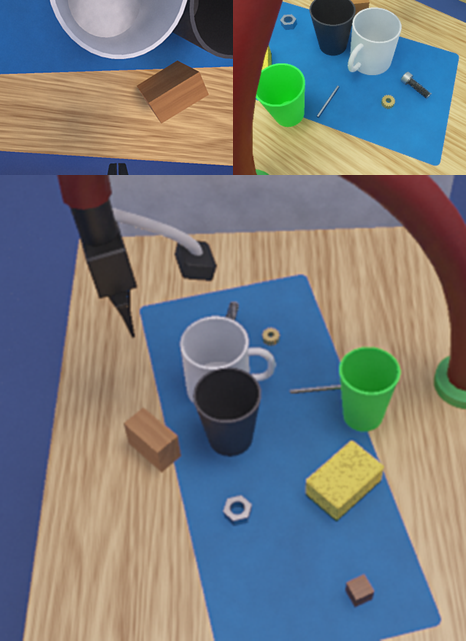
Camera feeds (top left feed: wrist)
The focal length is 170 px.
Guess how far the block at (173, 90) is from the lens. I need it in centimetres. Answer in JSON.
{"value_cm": 20.1}
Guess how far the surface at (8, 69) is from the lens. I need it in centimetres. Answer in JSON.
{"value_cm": 21.0}
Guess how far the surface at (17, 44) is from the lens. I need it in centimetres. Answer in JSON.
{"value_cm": 20.0}
